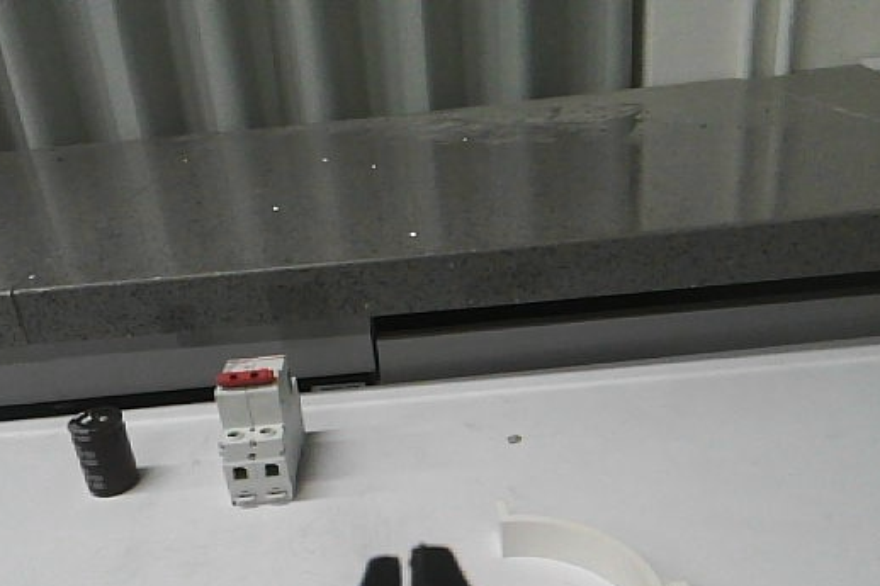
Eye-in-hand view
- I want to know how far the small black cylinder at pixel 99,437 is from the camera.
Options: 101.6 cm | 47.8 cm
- 47.8 cm
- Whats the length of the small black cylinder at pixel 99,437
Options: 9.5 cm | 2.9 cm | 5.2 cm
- 5.2 cm
